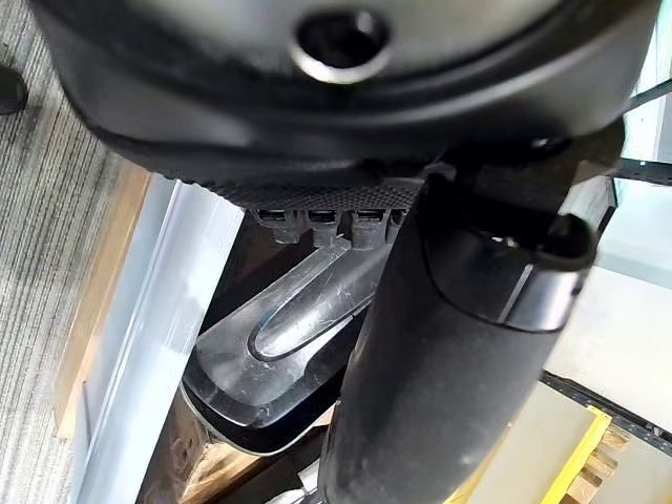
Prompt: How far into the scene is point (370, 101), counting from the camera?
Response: Approx. 48 mm.

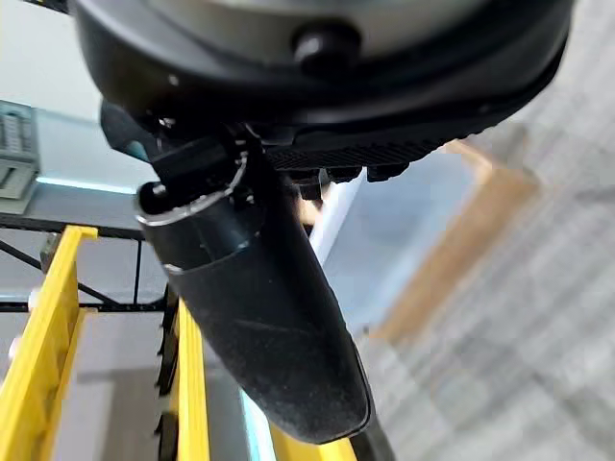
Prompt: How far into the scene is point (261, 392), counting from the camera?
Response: Approx. 81 mm.

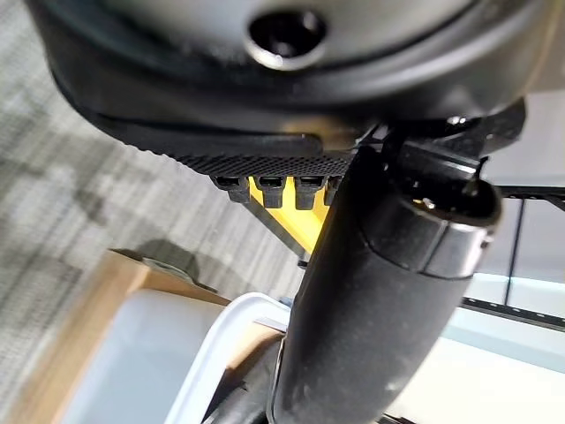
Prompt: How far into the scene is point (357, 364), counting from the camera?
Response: Approx. 75 mm.

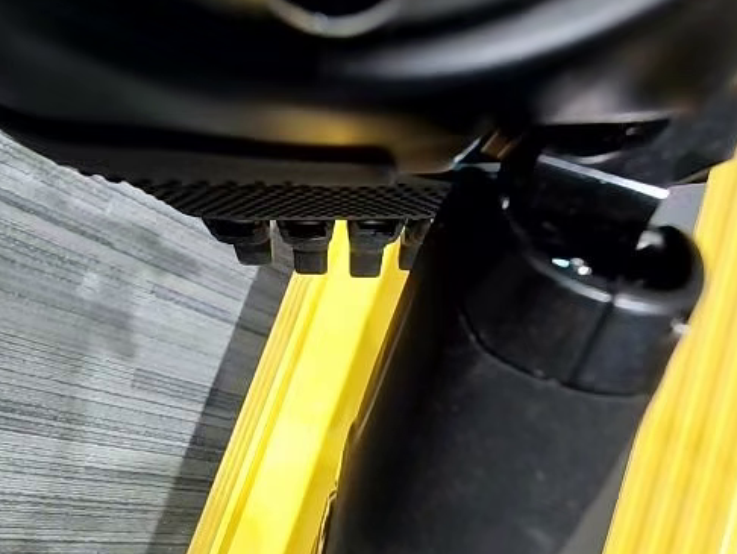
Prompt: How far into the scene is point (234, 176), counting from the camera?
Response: Approx. 70 mm.

